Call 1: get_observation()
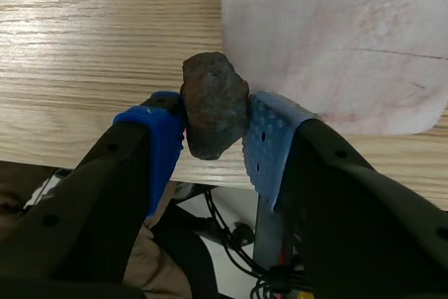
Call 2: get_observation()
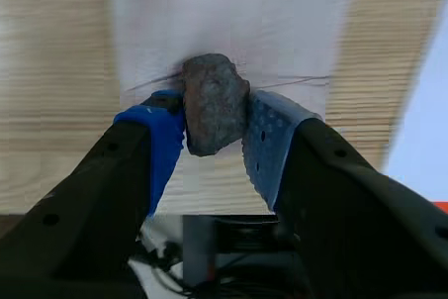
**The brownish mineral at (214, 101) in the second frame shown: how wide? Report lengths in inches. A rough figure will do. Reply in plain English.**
The breadth of the brownish mineral at (214, 101) in the second frame shown is about 1 in.

